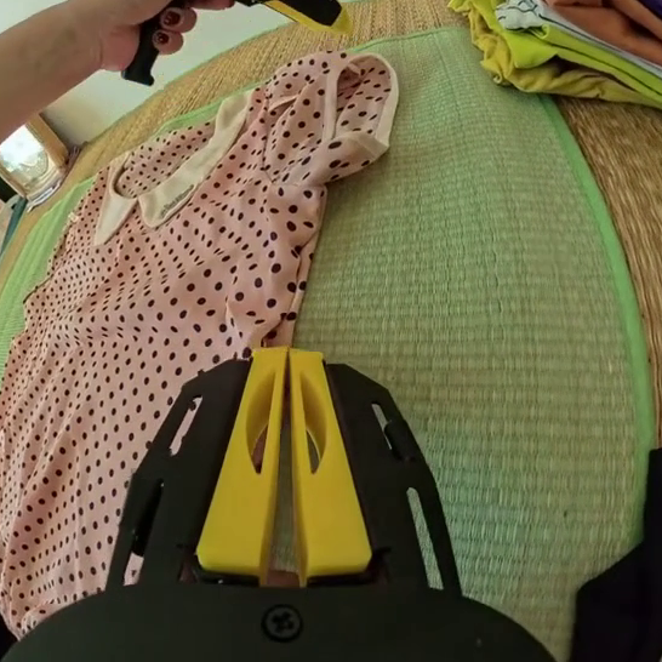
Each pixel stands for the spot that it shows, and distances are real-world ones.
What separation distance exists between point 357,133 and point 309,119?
8.2 centimetres

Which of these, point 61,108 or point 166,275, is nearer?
point 166,275

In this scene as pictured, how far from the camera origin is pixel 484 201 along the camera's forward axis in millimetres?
162

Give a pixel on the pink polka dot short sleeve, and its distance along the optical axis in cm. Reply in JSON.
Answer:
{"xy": [158, 280], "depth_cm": 22.7}

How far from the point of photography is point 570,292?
0.129 metres

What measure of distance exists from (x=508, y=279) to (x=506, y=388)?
0.048 meters

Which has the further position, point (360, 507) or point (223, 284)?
point (223, 284)

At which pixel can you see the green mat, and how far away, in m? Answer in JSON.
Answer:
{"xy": [475, 254], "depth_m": 0.153}

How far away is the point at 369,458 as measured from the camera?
0.257 ft

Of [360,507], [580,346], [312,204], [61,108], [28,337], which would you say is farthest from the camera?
[61,108]

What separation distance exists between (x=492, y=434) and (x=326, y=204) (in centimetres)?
15.5

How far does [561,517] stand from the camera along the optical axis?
0.325 feet

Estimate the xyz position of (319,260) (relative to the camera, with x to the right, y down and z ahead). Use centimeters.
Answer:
(-0.6, -3.9, 18.8)

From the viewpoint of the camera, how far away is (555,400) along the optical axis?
117 mm

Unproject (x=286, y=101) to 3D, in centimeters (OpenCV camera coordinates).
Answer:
(-3.1, -19.6, 25.3)

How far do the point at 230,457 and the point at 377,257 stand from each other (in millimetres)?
130

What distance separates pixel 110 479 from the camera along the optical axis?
6.80 inches

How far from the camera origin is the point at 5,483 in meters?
0.228

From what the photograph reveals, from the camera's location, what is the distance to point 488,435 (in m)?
0.122
